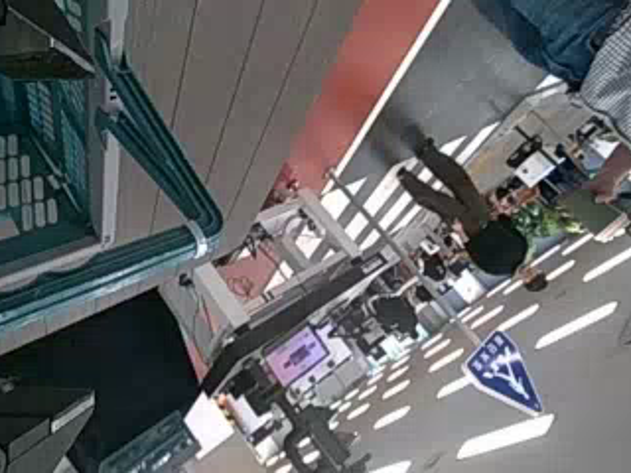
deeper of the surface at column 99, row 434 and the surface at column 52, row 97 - the surface at column 99, row 434
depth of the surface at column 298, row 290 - 2.35 m
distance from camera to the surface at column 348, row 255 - 2.61 m
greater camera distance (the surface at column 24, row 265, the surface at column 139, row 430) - the surface at column 139, row 430
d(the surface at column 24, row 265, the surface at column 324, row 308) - 2.08 m
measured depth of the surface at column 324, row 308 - 2.33 m
